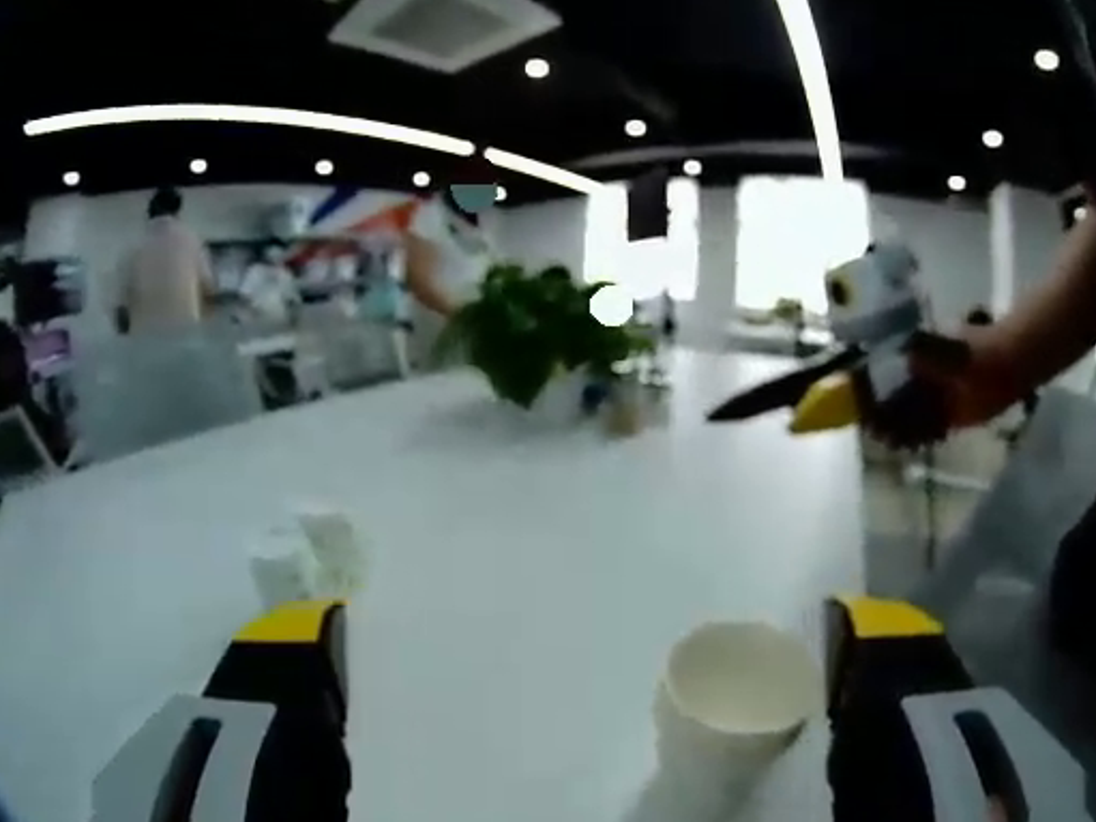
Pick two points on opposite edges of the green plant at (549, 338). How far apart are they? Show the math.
Real size ≈ 27.7 cm
Edge pixels: (479, 291), (604, 375)
Apparent size = √((604 - 479)² + (375 - 291)²) = 151 px
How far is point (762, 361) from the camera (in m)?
1.714
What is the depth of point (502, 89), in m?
3.291
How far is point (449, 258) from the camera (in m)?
1.562
